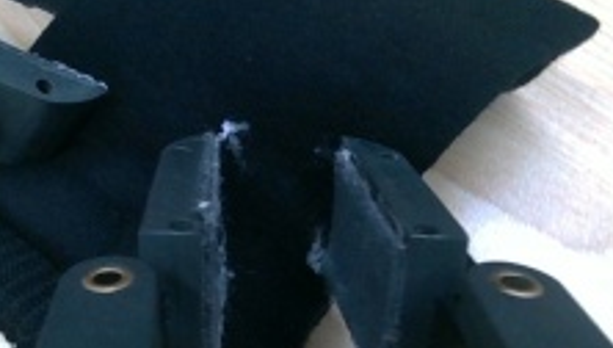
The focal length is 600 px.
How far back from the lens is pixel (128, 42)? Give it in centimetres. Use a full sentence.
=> From the viewpoint of this photo, pixel (128, 42) is 11.5 centimetres away.
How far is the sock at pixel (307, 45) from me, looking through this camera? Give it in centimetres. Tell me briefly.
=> The depth at the sock at pixel (307, 45) is 11.7 centimetres.
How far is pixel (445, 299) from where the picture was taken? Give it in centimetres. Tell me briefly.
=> The photo places pixel (445, 299) at a depth of 7.4 centimetres.
